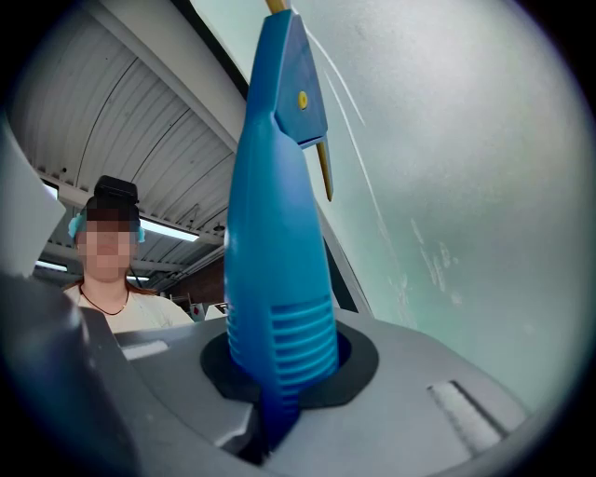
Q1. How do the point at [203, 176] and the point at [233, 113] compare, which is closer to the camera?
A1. The point at [233, 113].

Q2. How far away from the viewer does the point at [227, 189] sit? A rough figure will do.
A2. 2.0 meters.

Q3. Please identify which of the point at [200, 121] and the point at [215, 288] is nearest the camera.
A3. The point at [200, 121].

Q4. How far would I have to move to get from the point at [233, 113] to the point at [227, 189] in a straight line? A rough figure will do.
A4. 1.3 meters.

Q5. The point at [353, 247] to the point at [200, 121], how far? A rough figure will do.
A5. 1.7 meters.

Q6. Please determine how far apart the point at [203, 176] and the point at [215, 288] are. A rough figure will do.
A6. 2.7 meters.

